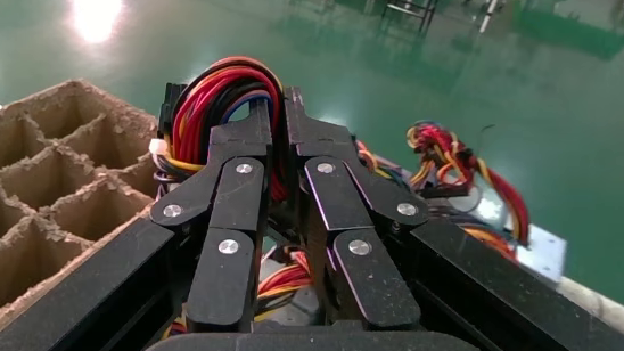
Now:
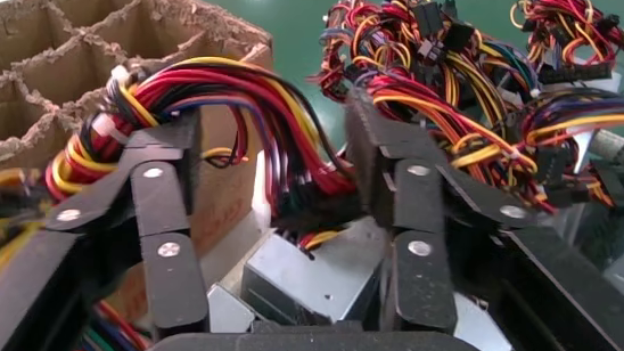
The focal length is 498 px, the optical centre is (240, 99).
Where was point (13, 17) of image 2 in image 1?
out of view
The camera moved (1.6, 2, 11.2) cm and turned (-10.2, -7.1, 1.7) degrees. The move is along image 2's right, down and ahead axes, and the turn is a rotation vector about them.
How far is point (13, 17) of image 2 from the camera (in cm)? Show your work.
Match in image 1: out of view, so can't triangulate
Estimated depth ≈ 54.3 cm
